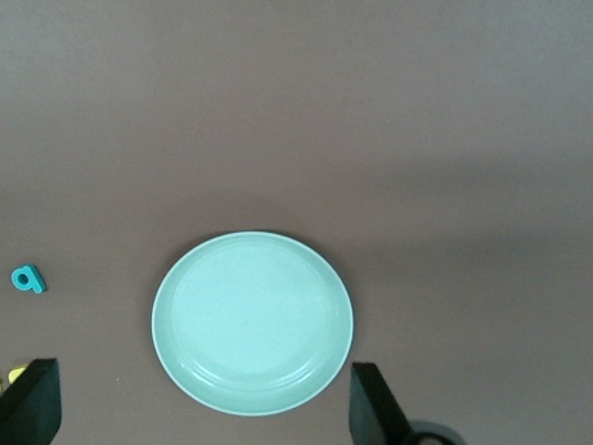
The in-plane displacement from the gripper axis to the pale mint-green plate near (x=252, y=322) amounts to 2 cm right and 11 cm down.
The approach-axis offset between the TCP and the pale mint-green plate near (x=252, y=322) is 33 cm.
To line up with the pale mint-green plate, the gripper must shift right.
